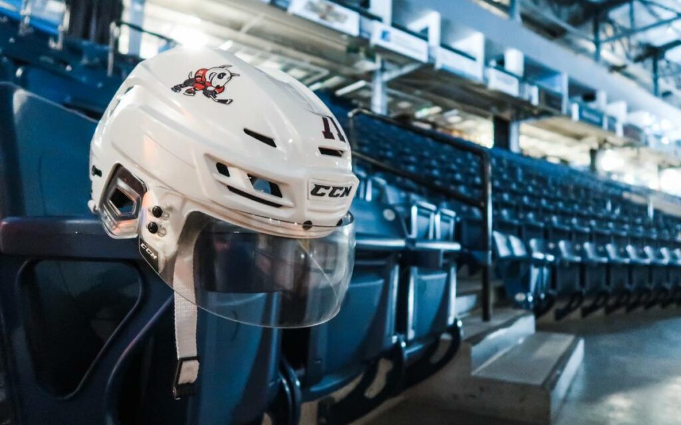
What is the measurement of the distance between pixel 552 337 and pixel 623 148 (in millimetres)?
16630

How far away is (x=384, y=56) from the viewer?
9055 mm

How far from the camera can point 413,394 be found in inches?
68.8

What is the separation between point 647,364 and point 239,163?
2523 millimetres

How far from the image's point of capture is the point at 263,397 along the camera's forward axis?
81 cm

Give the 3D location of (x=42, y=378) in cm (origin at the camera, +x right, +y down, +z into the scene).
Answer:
(-47, 26, 73)

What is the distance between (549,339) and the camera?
2330 mm

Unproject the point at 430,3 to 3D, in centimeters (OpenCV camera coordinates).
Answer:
(185, -430, 948)

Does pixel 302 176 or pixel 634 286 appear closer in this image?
pixel 302 176

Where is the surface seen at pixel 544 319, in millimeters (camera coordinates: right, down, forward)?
(1537, 802, 3465)

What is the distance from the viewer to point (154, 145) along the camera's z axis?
0.62 metres

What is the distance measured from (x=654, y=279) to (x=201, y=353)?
202 inches

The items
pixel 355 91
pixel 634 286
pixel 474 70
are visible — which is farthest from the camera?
pixel 355 91

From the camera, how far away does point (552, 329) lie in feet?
10.5

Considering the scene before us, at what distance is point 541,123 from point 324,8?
364 inches

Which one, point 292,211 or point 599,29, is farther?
point 599,29

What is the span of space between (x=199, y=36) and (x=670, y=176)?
19.3 meters

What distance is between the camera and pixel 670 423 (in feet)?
5.01

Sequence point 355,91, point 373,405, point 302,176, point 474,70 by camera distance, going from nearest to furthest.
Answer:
point 302,176 → point 373,405 → point 474,70 → point 355,91

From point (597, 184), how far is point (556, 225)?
6.69 metres

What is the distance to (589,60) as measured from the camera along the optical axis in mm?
13641

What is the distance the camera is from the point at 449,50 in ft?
31.1

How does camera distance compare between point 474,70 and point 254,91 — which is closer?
point 254,91
